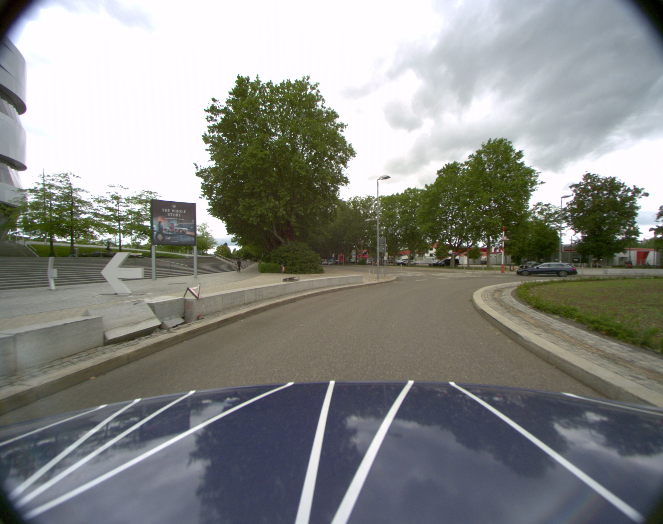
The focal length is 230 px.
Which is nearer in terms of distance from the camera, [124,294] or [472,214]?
[124,294]

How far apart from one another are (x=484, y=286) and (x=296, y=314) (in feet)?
47.9

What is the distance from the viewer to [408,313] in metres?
8.12

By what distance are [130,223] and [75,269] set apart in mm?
15958

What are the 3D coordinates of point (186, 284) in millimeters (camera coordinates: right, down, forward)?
(-9797, 1307, 15588)

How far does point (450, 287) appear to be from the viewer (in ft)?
54.6

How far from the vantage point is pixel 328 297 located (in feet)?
37.7

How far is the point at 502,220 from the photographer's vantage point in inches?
1337

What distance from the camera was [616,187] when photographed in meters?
38.1

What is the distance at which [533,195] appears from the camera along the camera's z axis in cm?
3715

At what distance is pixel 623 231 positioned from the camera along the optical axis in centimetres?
3902

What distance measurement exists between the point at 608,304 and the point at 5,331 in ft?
54.0

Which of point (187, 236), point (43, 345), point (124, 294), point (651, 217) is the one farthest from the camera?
point (651, 217)

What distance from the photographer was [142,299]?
932 cm

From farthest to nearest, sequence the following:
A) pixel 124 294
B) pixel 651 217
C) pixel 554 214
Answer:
pixel 554 214 > pixel 651 217 > pixel 124 294

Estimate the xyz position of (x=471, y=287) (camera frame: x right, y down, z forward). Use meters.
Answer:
(9.58, 1.58, 16.12)

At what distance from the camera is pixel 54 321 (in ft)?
19.7

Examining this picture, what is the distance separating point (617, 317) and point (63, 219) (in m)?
43.8

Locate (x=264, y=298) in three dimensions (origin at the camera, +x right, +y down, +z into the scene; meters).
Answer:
(-2.61, 1.29, 8.91)

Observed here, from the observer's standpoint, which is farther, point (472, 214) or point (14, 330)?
point (472, 214)

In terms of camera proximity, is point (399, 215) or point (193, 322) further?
point (399, 215)

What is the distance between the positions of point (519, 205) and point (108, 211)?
62.1m

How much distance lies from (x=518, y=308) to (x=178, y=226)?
22.5m
